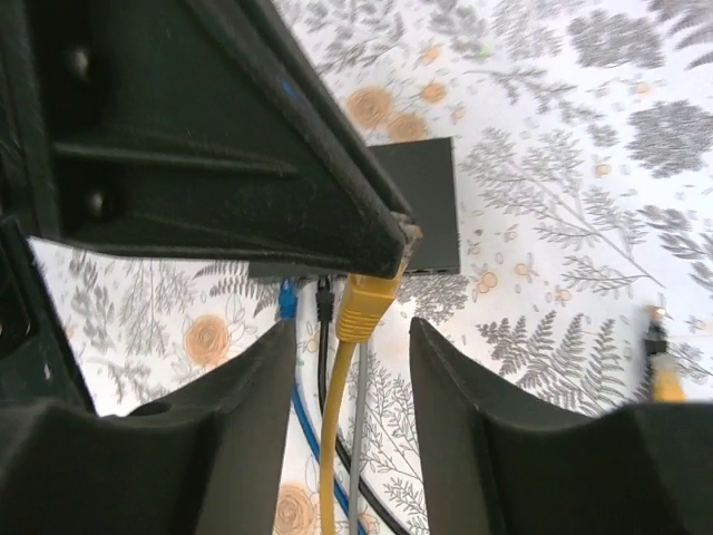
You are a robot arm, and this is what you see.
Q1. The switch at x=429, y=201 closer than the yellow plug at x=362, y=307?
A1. No.

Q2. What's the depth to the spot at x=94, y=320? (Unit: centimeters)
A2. 38.5

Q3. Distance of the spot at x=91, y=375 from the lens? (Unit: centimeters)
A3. 37.3

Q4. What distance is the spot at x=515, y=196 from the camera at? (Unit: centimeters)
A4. 32.9

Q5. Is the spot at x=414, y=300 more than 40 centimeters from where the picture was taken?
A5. No.

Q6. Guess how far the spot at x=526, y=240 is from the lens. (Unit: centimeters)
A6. 32.1

